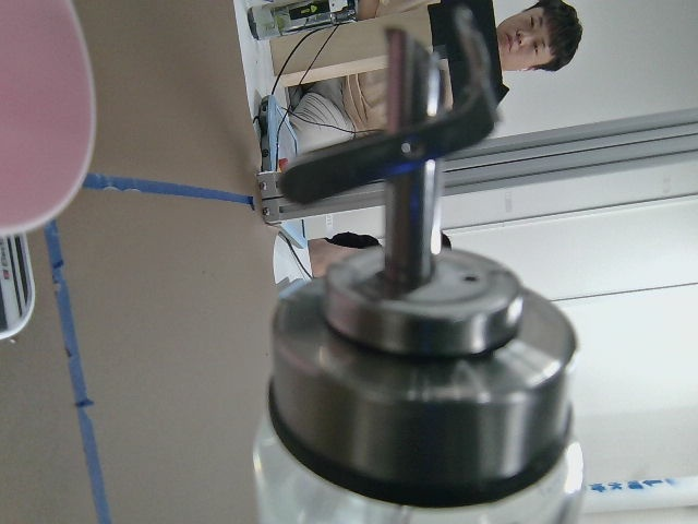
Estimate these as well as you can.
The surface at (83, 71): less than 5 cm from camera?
No
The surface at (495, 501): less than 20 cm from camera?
Yes
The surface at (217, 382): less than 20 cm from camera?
No
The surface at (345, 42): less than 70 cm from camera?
No
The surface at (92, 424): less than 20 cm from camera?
No
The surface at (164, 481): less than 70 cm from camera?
Yes
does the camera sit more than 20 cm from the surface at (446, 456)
No
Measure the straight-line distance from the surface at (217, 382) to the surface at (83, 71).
Around 37.4 cm
